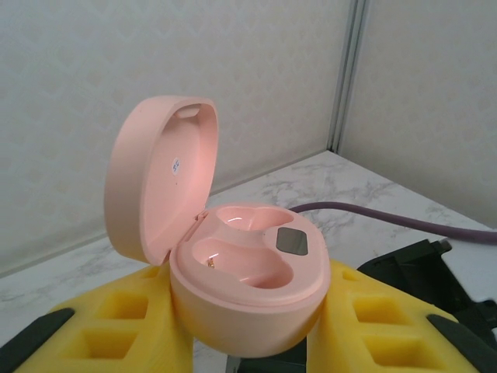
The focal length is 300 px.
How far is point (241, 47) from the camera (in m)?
0.626
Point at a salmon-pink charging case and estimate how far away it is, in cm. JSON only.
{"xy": [249, 263], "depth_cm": 7.5}
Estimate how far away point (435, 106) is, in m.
0.721
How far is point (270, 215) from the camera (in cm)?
10.4
